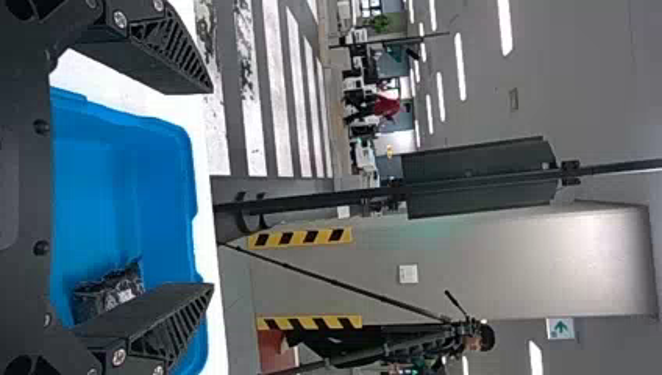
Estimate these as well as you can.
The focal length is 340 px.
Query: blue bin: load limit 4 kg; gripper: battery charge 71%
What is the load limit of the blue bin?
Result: 4 kg
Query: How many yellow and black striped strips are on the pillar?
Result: Two
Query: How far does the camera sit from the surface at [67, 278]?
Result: 0.35 metres
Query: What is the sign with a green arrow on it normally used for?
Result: It is normally used to show people which way to go, such as towards an exit.
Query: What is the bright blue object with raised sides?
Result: It is a plastic bin.
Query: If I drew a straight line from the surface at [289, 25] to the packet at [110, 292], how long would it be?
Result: 4.55 metres
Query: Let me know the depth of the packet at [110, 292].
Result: 0.35 metres
